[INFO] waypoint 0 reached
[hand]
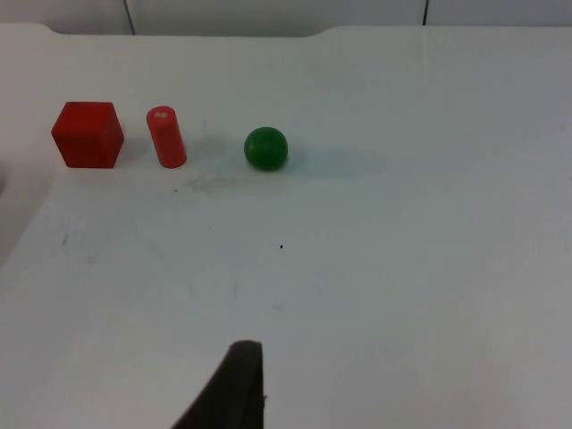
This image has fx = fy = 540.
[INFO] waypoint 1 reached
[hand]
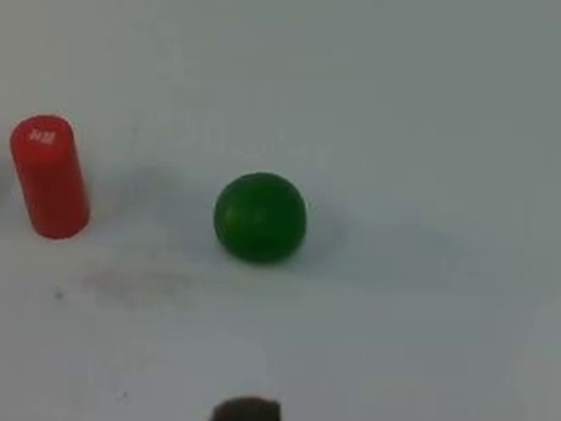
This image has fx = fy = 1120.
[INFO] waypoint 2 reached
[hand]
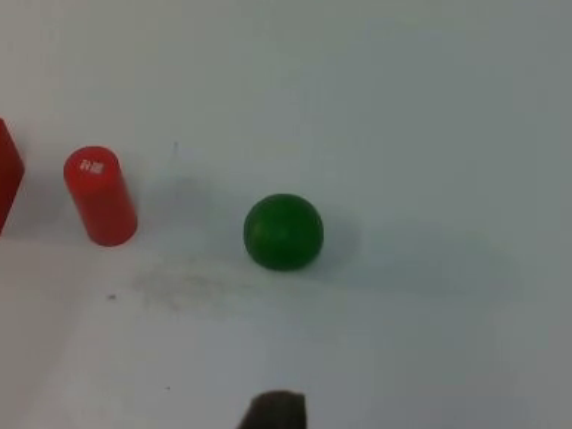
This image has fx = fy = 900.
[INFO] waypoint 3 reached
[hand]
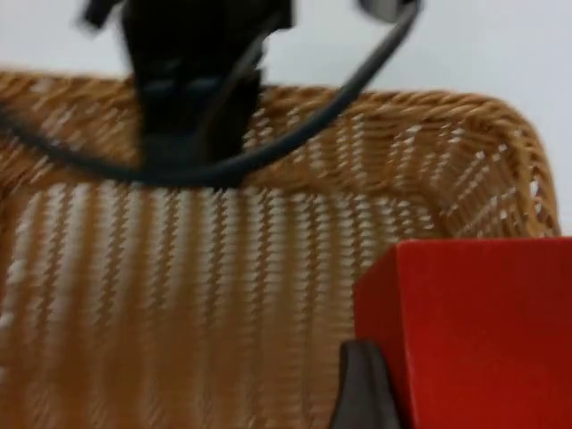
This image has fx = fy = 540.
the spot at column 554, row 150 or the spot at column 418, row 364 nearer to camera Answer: In the depth comparison of the spot at column 554, row 150 and the spot at column 418, row 364, the closer one is the spot at column 418, row 364.
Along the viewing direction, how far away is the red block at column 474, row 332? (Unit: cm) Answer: The distance from the camera to the red block at column 474, row 332 is 9.6 cm.
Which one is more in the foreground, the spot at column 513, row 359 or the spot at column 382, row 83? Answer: Comparing the spot at column 513, row 359 with the spot at column 382, row 83, the nearer to the camera is the spot at column 513, row 359.
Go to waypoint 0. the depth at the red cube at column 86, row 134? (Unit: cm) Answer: The distance from the camera to the red cube at column 86, row 134 is 54.1 cm.
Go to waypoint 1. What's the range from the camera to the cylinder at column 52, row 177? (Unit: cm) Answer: In camera coordinates, the cylinder at column 52, row 177 has a depth of 52.4 cm.
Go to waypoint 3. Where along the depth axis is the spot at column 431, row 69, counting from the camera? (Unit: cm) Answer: The picture puts the spot at column 431, row 69 at a depth of 46.8 cm.
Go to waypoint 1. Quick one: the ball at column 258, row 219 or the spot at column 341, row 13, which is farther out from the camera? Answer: When the spot at column 341, row 13 and the ball at column 258, row 219 are compared by camera distance, the farther is the spot at column 341, row 13.
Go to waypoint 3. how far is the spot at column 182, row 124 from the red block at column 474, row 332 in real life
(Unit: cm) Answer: As the crow flies, the red block at column 474, row 332 to the spot at column 182, row 124 is 14.6 cm.
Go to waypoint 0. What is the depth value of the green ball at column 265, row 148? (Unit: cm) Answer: The z-distance from the camera to the green ball at column 265, row 148 is 54.0 cm.
